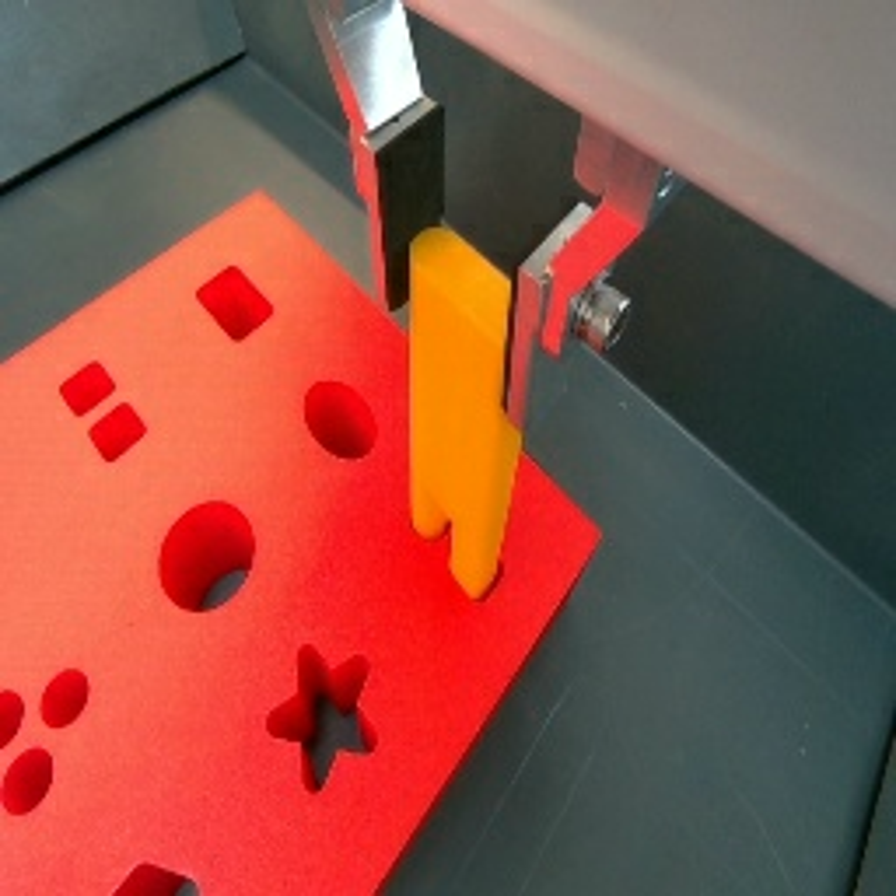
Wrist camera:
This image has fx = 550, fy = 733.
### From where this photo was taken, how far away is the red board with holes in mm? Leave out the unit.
196

